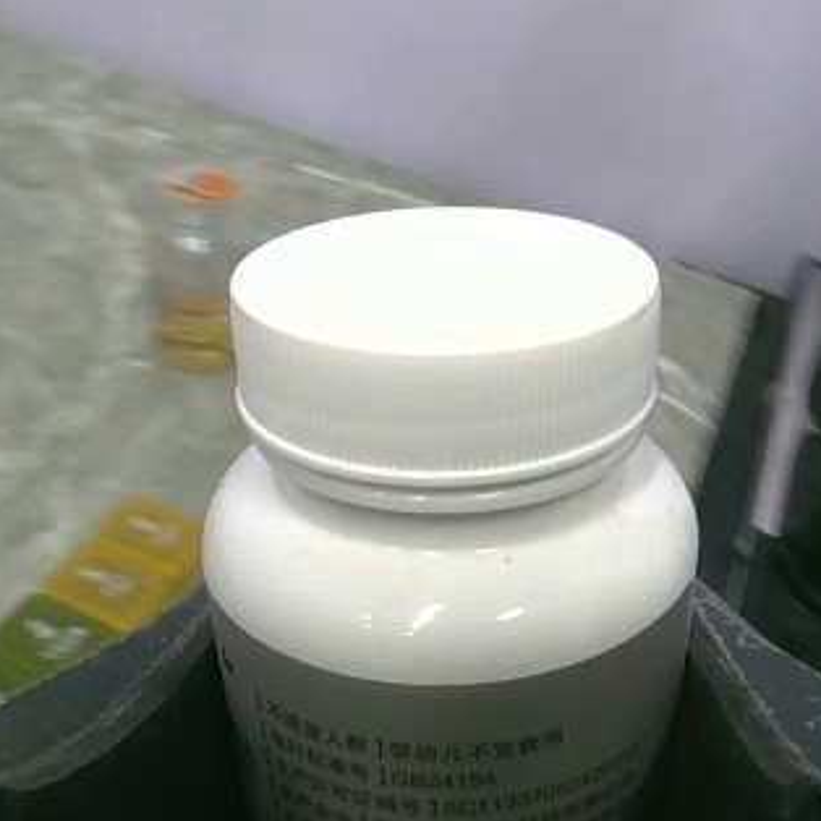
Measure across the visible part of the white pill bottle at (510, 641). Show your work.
Actual span ≈ 4.4 cm
Endpoints: (218, 641), (683, 641)
Span in the image = 683 - 218 = 465 px
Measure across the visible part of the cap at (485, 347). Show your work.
Actual span ≈ 3.6 cm
Endpoints: (236, 347), (657, 347)
Span in the image = 657 - 236 = 421 px
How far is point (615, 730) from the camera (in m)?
0.095
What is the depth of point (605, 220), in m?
0.725
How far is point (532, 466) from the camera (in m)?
0.082
